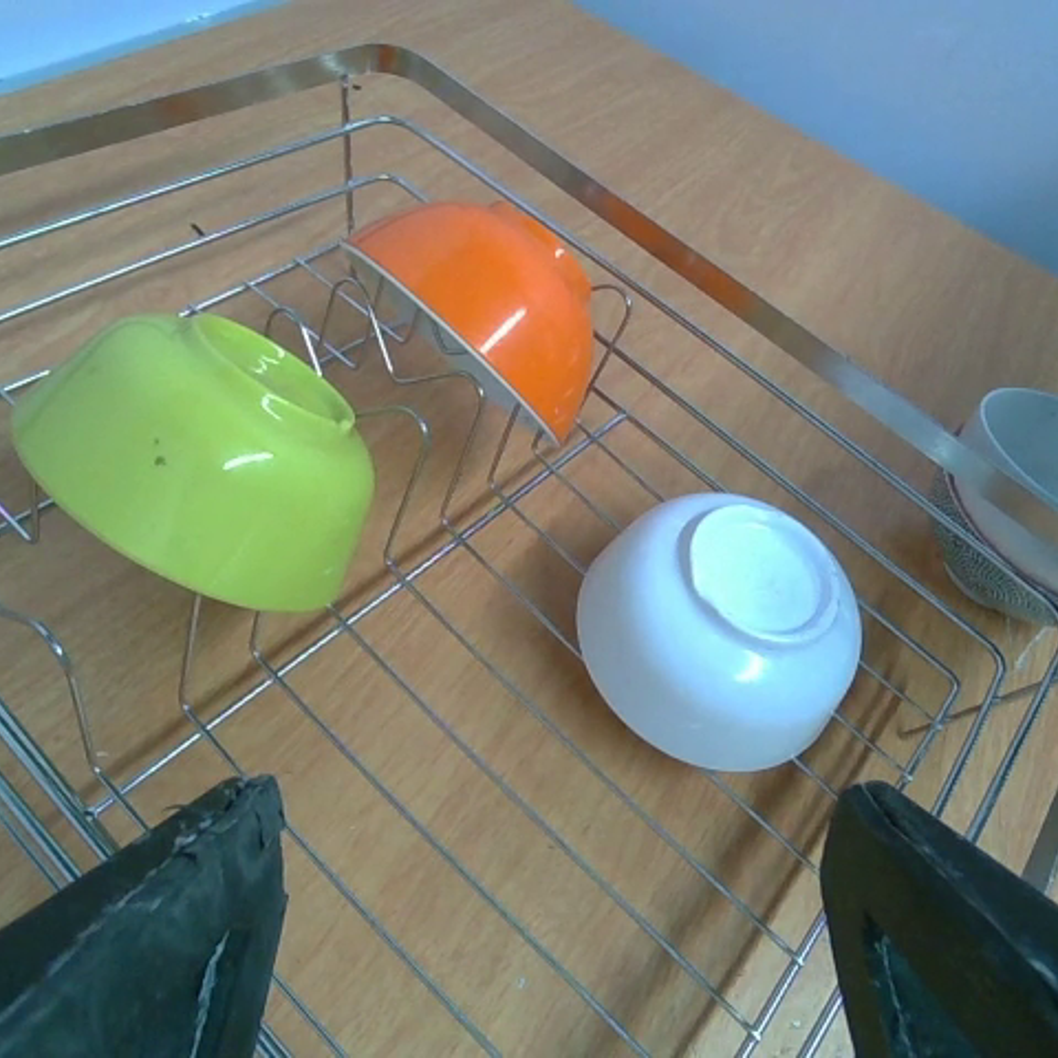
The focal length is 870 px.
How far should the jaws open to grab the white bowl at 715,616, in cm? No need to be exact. 10 cm
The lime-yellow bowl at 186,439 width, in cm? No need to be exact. 10 cm
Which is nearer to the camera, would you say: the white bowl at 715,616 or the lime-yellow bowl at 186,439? The lime-yellow bowl
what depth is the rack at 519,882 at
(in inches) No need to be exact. 12 in
